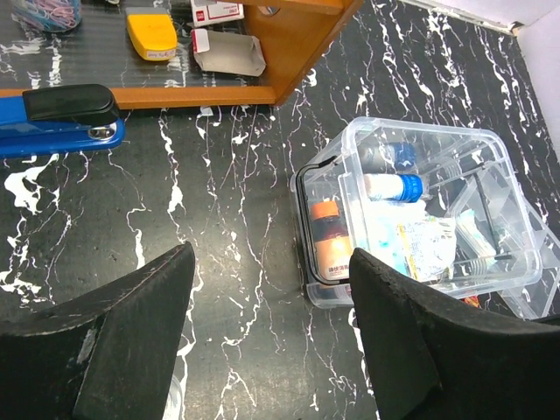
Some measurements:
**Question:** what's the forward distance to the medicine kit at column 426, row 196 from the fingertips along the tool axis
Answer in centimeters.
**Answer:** Approximately 23.3 cm

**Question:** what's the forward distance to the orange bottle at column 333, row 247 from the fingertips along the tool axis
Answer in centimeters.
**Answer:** Approximately 11.1 cm

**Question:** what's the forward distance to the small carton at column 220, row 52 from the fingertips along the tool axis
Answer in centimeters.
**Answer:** Approximately 29.7 cm

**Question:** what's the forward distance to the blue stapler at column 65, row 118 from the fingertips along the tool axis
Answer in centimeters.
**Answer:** Approximately 14.6 cm

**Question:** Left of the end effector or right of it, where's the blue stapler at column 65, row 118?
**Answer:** Left

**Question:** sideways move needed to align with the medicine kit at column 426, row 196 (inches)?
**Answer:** Right 8.1 in

